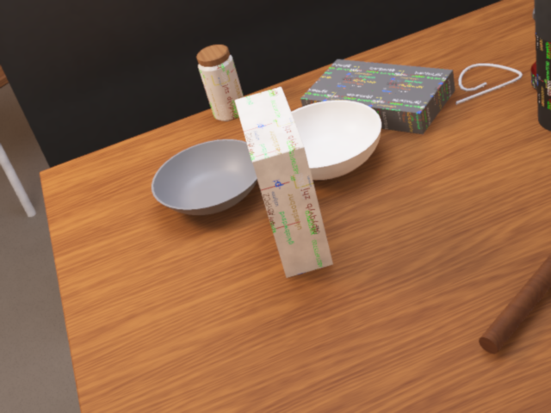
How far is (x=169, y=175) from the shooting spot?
1331 millimetres

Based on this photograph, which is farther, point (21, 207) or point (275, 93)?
point (21, 207)

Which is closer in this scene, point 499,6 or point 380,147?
point 380,147

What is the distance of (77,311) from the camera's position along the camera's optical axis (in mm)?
1161

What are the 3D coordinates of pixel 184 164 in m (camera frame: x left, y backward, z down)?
(0.151, -1.350, -0.070)

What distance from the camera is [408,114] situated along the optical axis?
4.283 ft

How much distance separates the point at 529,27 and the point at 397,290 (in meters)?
0.71

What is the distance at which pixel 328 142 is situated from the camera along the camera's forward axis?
1.35 m

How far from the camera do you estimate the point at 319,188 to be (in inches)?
49.80

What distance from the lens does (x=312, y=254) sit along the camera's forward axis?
3.614 ft

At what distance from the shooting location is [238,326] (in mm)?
1066

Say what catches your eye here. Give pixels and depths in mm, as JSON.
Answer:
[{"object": "bowl", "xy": [206, 177], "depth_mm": 1349}]

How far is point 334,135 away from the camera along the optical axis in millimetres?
1354

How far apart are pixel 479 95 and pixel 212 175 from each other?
0.47 metres

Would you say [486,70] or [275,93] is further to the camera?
[486,70]

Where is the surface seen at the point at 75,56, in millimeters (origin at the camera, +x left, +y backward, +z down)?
(412, -1665, -309)

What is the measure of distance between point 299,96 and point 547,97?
1.523 ft

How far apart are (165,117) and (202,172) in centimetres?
49.0
